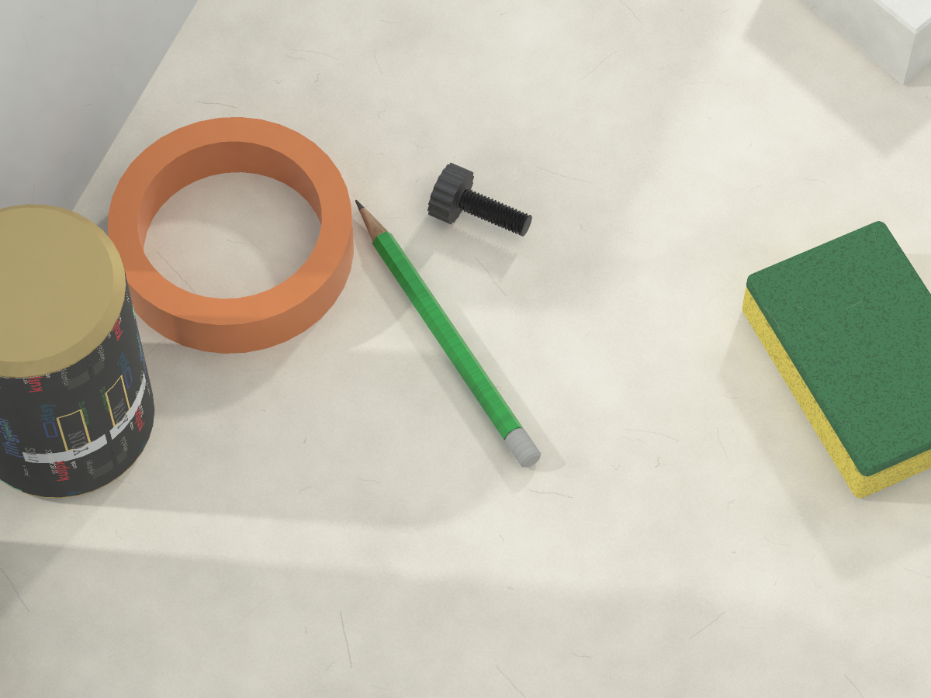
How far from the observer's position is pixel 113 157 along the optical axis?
3.732 feet

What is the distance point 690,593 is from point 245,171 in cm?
26.6

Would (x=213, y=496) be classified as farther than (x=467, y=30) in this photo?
No

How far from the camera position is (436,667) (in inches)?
40.34

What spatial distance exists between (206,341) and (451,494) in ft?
0.392

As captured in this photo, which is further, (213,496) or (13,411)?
(213,496)

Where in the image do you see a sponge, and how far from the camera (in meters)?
(853,351), 1.061 meters

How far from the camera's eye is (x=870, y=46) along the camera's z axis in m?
1.154

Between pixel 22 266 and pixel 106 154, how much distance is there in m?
0.164

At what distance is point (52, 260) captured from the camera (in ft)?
3.232

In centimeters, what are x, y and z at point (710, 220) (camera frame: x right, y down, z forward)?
(10.3, -5.4, 112.2)

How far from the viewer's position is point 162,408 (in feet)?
3.541

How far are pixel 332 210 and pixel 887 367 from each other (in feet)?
0.770

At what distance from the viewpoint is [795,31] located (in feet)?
3.833

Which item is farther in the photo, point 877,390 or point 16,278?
point 877,390

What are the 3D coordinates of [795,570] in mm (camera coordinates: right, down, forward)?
(130, 87, 1044)

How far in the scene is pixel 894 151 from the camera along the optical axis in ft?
3.734

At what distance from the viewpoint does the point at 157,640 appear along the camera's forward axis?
1030 millimetres
